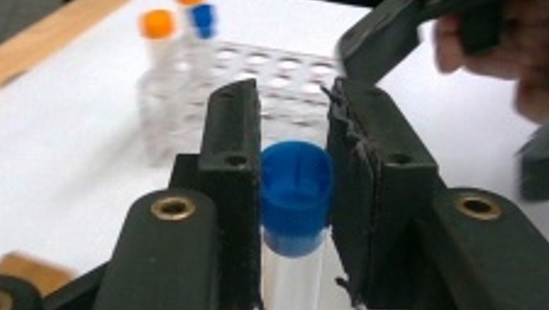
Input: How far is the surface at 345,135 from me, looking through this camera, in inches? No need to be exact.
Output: 4in
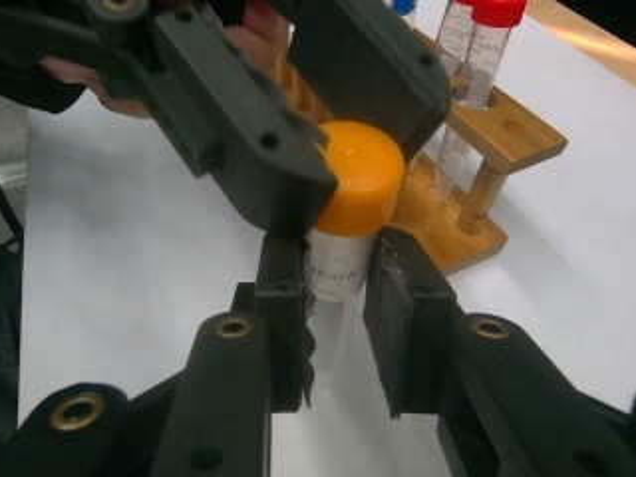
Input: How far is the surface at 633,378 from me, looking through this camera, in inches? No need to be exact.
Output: 9in
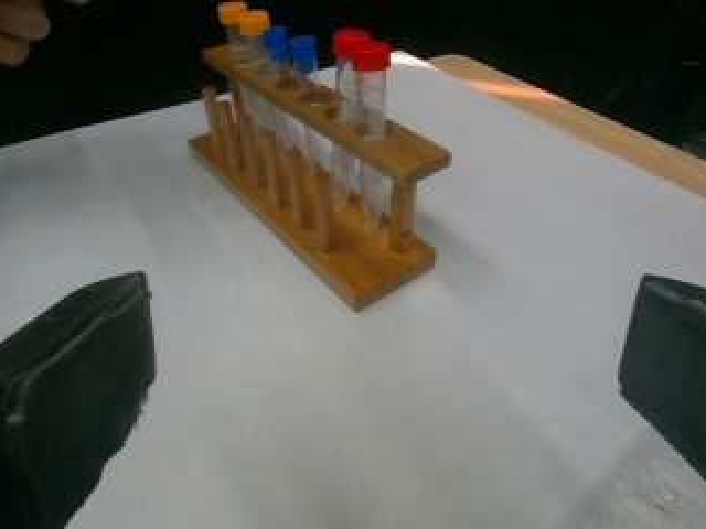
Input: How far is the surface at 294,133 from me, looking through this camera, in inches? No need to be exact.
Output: 14in
